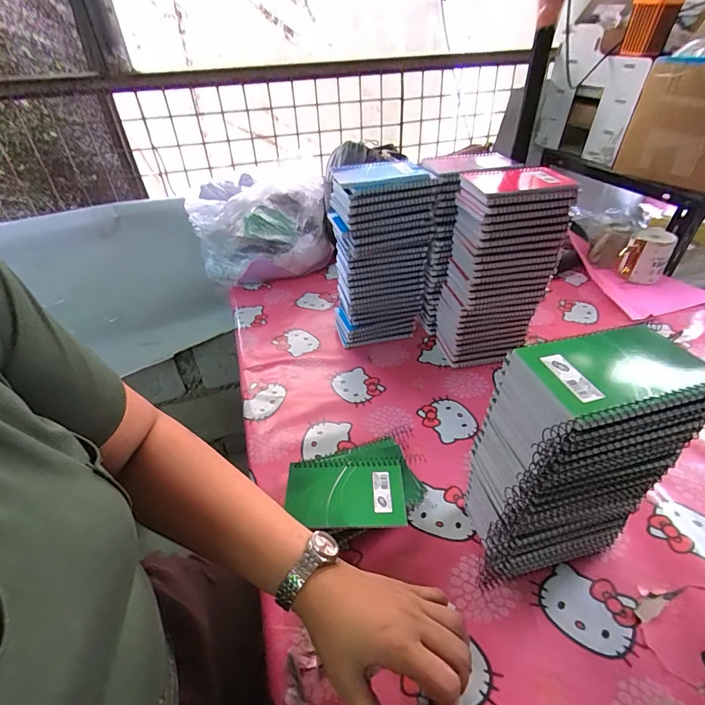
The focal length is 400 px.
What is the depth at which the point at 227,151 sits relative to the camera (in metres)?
0.930

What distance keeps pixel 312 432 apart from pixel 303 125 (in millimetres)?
763

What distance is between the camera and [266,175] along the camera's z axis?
0.978 metres

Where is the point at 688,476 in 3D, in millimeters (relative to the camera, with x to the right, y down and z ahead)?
(414, 153, 488)

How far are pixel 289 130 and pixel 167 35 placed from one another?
857 millimetres

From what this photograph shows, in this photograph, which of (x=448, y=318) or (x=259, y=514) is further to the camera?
(x=448, y=318)

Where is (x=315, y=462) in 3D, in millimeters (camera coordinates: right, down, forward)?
(-44, 133, 479)

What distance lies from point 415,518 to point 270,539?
7.77 inches

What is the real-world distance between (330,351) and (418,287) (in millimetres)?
193

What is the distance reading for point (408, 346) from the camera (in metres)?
0.724

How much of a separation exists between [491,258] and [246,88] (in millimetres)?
684

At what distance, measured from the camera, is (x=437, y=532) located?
1.471 ft

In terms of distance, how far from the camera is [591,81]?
0.950 metres

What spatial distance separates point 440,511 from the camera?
46.9 cm

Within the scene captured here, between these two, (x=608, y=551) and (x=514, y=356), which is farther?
(x=608, y=551)

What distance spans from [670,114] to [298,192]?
0.759 m

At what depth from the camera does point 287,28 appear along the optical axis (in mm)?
1428

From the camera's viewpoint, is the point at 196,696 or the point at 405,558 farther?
the point at 405,558

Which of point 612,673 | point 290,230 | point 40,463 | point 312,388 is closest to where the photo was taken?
point 40,463

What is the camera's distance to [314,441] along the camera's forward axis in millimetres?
555

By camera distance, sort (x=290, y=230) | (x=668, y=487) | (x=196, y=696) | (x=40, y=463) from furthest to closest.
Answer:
1. (x=290, y=230)
2. (x=668, y=487)
3. (x=196, y=696)
4. (x=40, y=463)

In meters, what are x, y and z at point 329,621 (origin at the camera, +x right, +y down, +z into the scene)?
(-0.017, 0.200, 0.294)

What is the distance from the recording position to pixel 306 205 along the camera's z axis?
0.893 m
